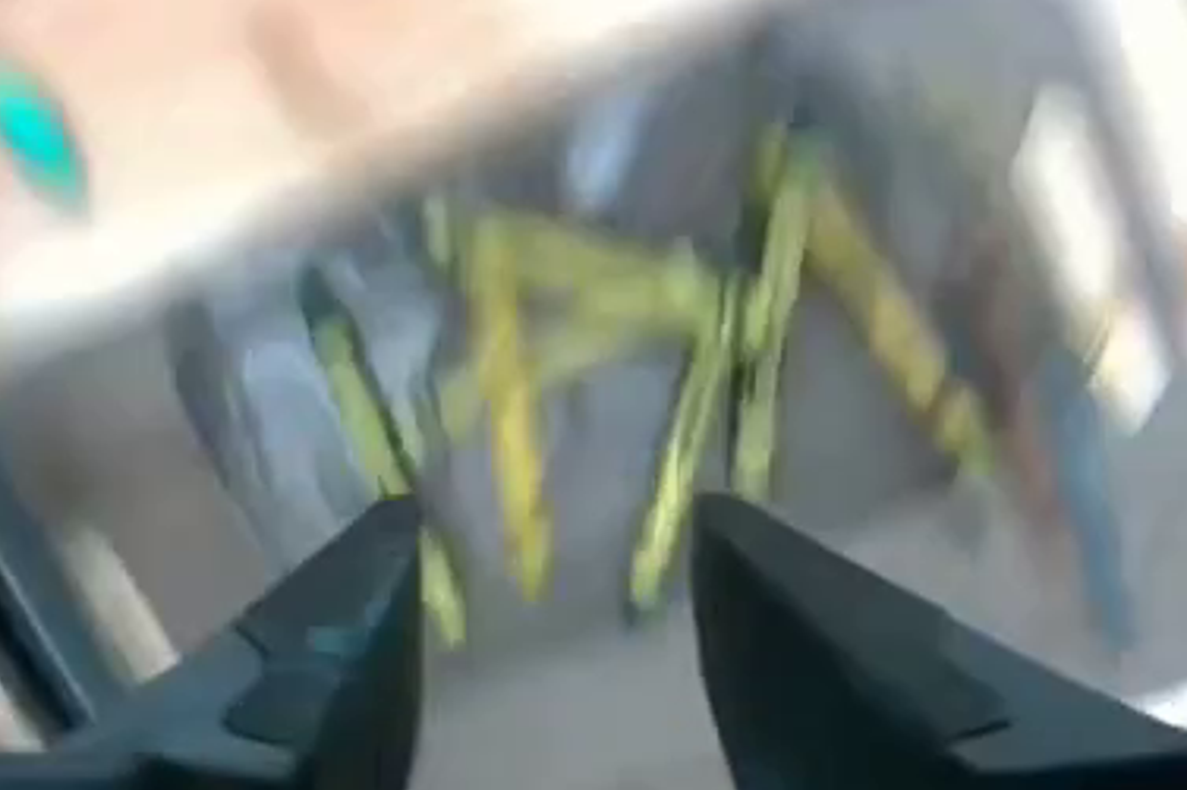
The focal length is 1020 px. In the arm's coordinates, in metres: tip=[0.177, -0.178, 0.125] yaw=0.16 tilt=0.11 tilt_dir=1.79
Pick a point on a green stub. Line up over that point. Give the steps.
Green stub: at (29, 121)
Going straight down, the gripper lands at: (521, 314)
Gap right in the image ≈ -0.116 m
Gap up in the image ≈ 0.047 m
Image right, in the arm's axes = (cos(yaw), sin(yaw)) = (cos(0.16), sin(0.16)) = (0.987, 0.159)
Image up, in the arm's axes = (-sin(yaw), cos(yaw)) = (-0.159, 0.987)
Move = gap right × image right + gap up × image up = -0.116 × (0.987, 0.159) + 0.047 × (-0.159, 0.987) = (-0.122, 0.028) m
Goal = tip + move = (0.177, -0.178) + (-0.122, 0.028) = (0.055, -0.150) m
Length of the move = √((-0.122)² + 0.028²) = 0.125 m
Lined up to begin with (within 0.02 m)? 0.125 ≥ 0.02, so no
